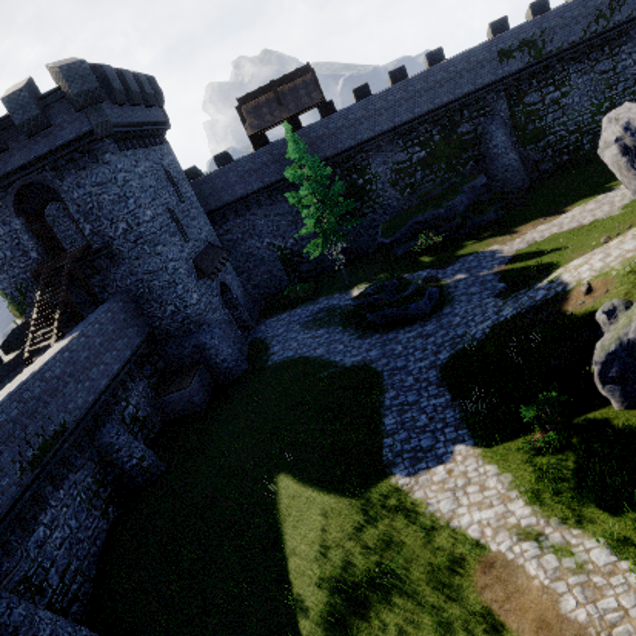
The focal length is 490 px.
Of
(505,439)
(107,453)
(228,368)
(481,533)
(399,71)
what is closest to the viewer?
(481,533)

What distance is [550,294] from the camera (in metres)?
17.6

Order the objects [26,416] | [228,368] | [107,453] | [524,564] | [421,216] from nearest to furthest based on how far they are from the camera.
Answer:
1. [524,564]
2. [26,416]
3. [107,453]
4. [228,368]
5. [421,216]

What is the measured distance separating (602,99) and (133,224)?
3366 cm

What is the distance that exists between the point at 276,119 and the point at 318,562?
31.7m

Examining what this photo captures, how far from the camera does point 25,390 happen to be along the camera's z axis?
1723 cm

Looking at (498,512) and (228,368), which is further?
(228,368)

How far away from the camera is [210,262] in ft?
101

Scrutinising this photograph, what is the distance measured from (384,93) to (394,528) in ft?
103

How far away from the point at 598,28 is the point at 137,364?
36.8m

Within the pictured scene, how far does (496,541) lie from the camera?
11722 millimetres

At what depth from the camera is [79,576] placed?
16710 mm

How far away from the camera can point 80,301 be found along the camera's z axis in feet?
90.1

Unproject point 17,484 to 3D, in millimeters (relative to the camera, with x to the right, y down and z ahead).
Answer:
(-9623, 5352, 15341)

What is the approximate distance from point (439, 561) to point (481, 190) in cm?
2895

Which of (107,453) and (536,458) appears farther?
(107,453)

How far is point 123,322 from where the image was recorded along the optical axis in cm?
2527

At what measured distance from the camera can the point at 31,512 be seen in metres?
16.0

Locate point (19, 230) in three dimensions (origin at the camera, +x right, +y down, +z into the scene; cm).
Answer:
(-1561, -450, 2586)

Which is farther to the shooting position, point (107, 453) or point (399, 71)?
point (399, 71)

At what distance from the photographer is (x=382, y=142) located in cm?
3778

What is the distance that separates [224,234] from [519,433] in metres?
30.9

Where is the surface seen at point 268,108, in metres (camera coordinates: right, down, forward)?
(-3.71, -15.40, 37.58)
